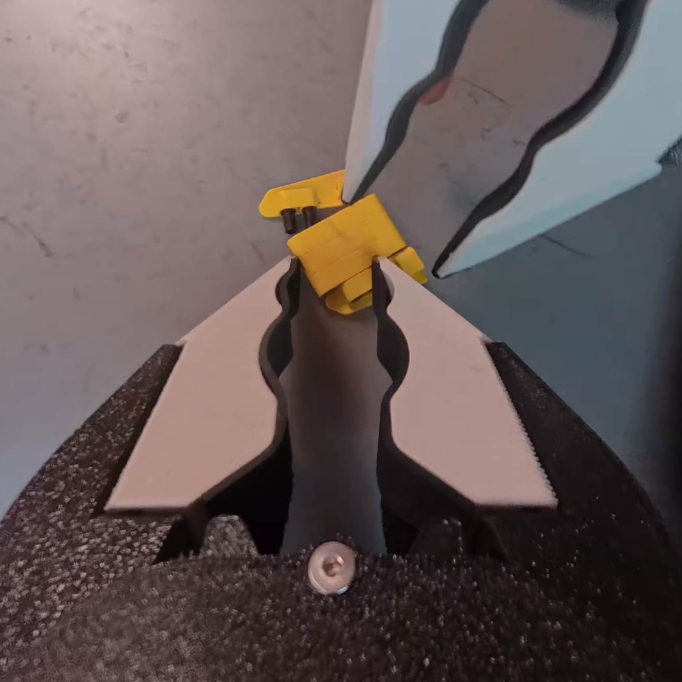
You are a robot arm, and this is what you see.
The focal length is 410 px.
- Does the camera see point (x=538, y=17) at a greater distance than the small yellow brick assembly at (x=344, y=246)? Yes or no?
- yes
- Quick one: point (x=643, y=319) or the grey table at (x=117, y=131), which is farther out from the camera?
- point (x=643, y=319)
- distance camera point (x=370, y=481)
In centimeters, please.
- 15.5 centimeters
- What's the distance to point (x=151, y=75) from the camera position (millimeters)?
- 152 millimeters
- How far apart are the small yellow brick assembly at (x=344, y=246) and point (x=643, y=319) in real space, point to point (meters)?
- 0.134 meters
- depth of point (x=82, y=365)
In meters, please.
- 0.143 meters
